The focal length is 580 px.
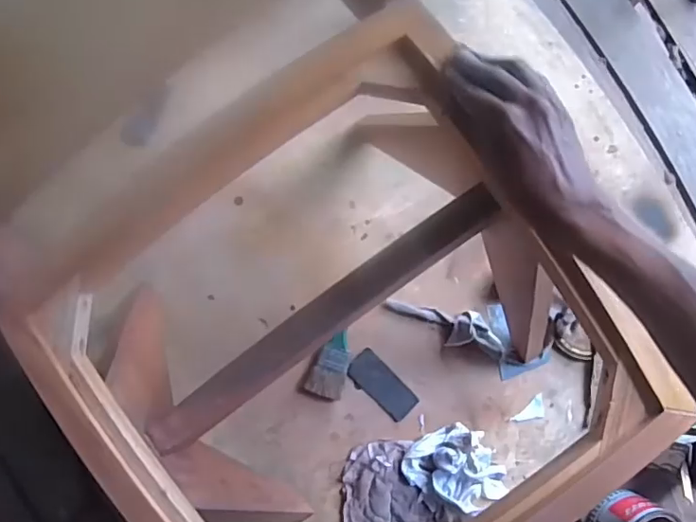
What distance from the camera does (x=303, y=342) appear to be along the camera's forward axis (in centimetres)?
56.0

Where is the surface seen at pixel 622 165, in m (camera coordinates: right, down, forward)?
(0.479, -0.185, 0.946)

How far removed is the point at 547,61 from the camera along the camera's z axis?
97.2 centimetres

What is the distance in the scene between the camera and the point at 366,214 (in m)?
0.951

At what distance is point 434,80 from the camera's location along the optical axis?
490 mm

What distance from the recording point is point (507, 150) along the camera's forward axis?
41.7 centimetres

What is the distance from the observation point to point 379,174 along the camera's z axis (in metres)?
0.955

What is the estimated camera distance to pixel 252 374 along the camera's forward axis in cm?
56.6

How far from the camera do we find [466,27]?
3.216 feet

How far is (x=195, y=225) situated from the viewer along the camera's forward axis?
3.172 ft

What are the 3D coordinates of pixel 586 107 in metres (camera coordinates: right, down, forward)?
(0.420, -0.291, 0.965)

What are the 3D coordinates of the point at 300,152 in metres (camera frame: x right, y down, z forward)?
(-0.080, -0.183, 0.964)
